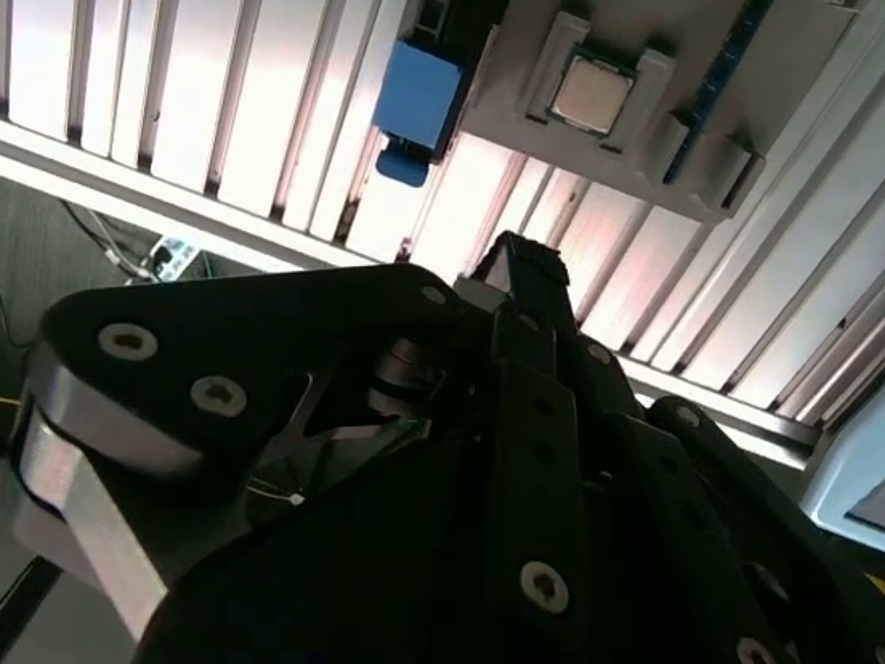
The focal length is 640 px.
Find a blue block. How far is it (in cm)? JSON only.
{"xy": [422, 84], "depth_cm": 18.7}
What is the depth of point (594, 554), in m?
0.08
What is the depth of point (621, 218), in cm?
38.0
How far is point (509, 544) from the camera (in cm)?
6.8
